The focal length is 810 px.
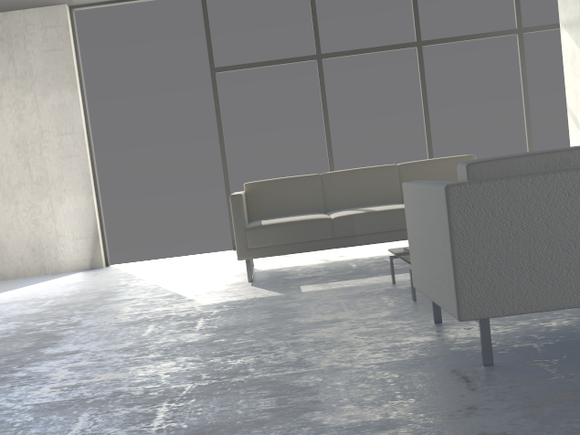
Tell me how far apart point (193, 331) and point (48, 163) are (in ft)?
14.3

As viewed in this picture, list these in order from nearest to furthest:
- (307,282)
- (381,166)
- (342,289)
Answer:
(342,289) → (307,282) → (381,166)

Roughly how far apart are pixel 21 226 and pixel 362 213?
381cm

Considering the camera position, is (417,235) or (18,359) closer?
(417,235)

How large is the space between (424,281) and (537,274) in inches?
23.1

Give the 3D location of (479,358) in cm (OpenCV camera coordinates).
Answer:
(63, 47, 272)

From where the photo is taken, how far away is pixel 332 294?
4439 millimetres

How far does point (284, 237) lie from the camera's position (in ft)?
17.6

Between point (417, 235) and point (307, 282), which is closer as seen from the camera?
point (417, 235)

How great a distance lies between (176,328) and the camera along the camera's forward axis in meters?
3.95

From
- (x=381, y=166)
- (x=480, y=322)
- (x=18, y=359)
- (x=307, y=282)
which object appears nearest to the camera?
(x=480, y=322)

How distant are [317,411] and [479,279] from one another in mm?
685

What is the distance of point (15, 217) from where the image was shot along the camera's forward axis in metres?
7.66

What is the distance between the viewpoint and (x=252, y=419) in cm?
232

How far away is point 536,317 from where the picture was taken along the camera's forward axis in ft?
10.7

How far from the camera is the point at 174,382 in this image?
113 inches

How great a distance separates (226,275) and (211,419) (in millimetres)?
3549

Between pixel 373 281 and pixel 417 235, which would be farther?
pixel 373 281

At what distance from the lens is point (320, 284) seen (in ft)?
16.0

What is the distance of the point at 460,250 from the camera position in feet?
8.46

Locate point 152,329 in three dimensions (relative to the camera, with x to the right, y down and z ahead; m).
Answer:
(-0.69, 0.56, 4.01)

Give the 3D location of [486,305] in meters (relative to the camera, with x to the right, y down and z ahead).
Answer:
(0.62, 0.28, 2.59)

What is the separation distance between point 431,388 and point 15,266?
6086mm
